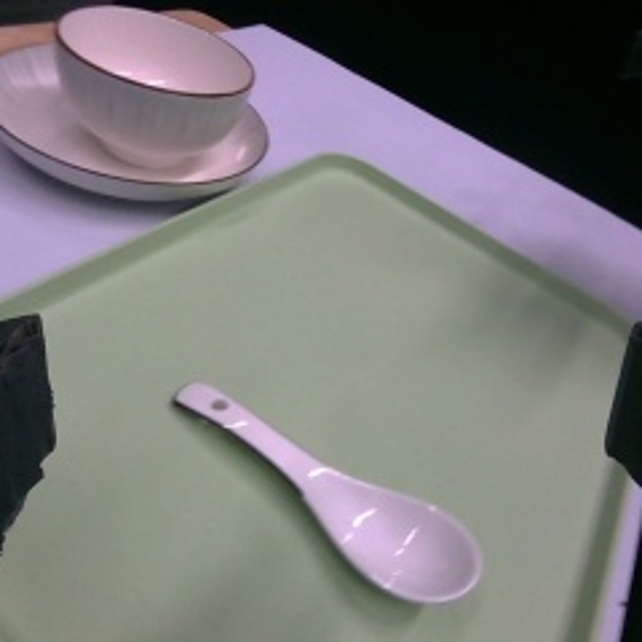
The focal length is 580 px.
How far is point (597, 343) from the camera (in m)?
0.37
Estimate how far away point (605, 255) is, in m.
0.47
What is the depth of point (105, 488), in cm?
21.3
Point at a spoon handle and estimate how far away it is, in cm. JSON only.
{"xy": [201, 399], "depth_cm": 24.7}
